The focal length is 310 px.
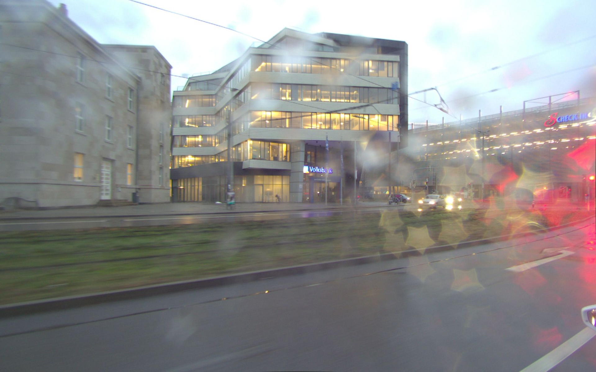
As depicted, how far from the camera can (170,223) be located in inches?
494

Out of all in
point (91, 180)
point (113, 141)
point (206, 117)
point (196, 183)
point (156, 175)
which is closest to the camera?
point (91, 180)

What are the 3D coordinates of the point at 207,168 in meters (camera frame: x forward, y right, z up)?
(45.60, -13.87, 2.84)

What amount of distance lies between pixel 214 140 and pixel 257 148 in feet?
58.5

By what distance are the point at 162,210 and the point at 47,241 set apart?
10.9 m

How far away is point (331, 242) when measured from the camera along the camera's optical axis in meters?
8.23

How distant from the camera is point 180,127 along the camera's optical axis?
5775 centimetres

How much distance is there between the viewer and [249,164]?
4050 centimetres

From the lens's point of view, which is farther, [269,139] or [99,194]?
[269,139]

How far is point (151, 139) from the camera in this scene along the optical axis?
3093cm

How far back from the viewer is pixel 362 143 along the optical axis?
4708cm

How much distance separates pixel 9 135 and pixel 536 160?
98.1 metres

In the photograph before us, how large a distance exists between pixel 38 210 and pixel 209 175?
96.6ft

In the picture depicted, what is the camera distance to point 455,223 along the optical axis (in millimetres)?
13128

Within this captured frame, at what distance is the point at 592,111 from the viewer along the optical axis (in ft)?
229

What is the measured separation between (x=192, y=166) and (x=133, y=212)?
108ft

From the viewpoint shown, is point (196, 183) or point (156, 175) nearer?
point (156, 175)

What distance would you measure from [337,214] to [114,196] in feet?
63.2

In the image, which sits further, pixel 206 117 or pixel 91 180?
pixel 206 117

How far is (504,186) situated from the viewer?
225 ft

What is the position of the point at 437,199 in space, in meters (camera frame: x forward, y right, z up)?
(33.03, 14.87, -1.16)

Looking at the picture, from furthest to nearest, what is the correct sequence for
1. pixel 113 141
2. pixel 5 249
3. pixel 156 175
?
pixel 156 175, pixel 113 141, pixel 5 249

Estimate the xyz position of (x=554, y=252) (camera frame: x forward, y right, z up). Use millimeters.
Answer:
(7615, 6333, -1540)
